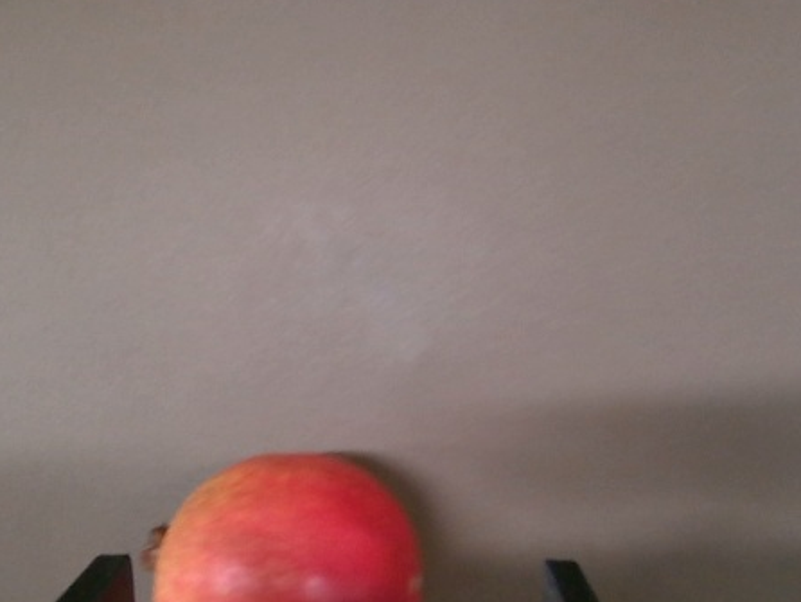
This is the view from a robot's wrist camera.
In this picture, the red apple-like fruit located at column 286, row 590 is left of the gripper or right? Left.
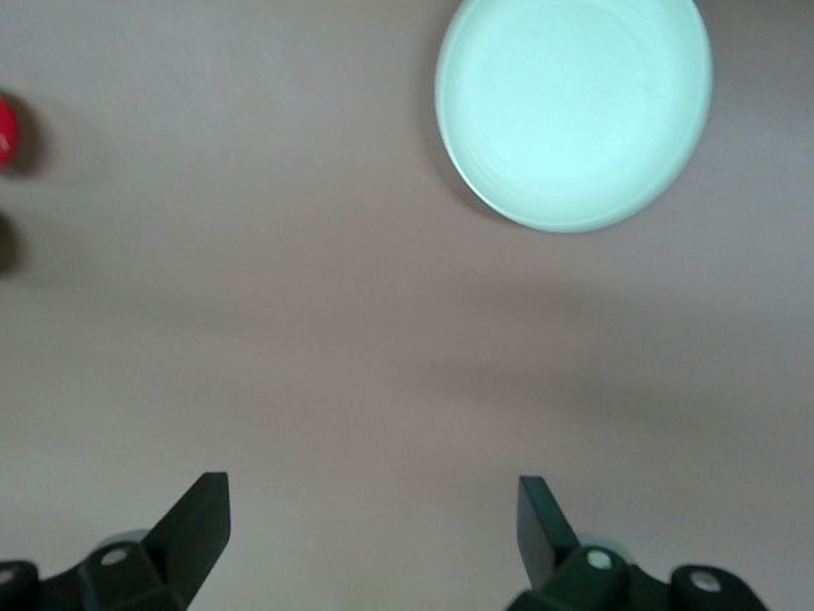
In this picture, the green plate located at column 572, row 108 is left of the gripper or right? Right.
